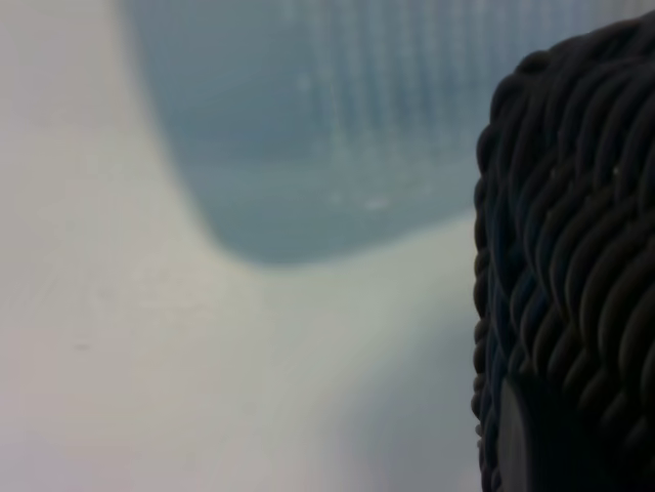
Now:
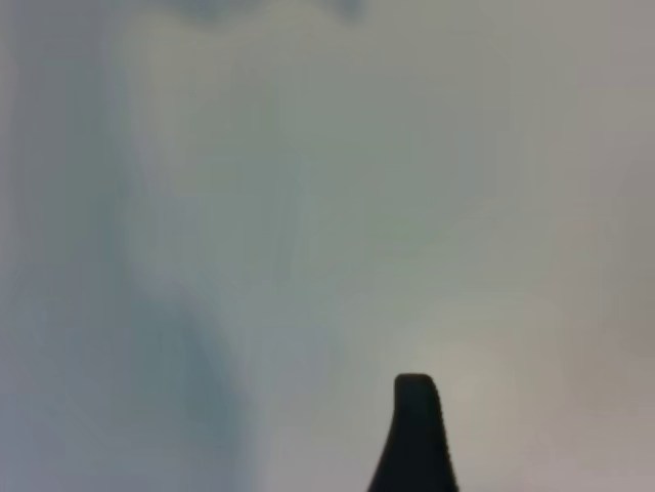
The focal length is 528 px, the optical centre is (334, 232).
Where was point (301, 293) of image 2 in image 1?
out of view
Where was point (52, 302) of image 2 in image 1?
out of view
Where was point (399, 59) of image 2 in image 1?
out of view
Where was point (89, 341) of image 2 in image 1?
out of view
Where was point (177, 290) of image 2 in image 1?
out of view
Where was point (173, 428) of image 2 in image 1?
out of view
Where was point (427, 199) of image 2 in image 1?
out of view
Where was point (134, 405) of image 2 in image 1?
out of view
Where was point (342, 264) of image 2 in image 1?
out of view
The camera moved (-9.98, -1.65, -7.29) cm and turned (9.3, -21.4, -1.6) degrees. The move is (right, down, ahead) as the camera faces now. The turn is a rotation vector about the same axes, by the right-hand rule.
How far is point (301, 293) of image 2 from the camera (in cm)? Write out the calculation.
Match in image 1: out of view, so can't triangulate
Depth by eye ≈ 23.8 cm
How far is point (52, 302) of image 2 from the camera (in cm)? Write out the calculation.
Match in image 1: out of view, so can't triangulate
Depth by eye ≈ 23.4 cm
